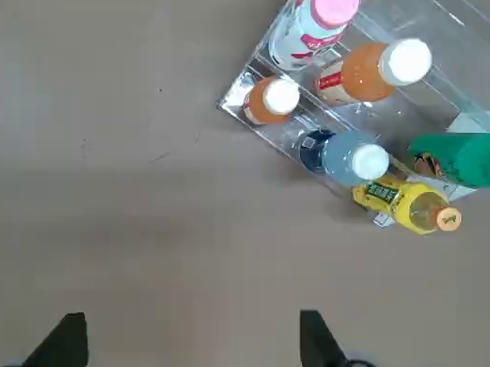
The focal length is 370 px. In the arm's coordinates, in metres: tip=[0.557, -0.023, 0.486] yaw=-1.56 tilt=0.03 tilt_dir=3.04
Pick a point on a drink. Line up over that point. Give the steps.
Drink: pixel (369, 75)
Where the gripper would land: (213, 178)
Offset right in the image ≈ 0.158 m
Offset up in the image ≈ 0.131 m
Image right, in the arm's axes = (cos(yaw), sin(yaw)) = (cos(-1.56), sin(-1.56)) = (0.011, -1.000)
Image up, in the arm's axes = (-sin(yaw), cos(yaw)) = (1.000, 0.011)
Move = offset right × image right + offset up × image up = 0.158 × (0.011, -1.000) + 0.131 × (1.000, 0.011) = (0.133, -0.157) m
Goal = tip + move = (0.557, -0.023) + (0.133, -0.157) = (0.690, -0.180) m
Distance to move = √(0.133² + (-0.157)²) = 0.206 m
Lined up before moving (within 0.02 m)? 0.206 ≥ 0.02, so no
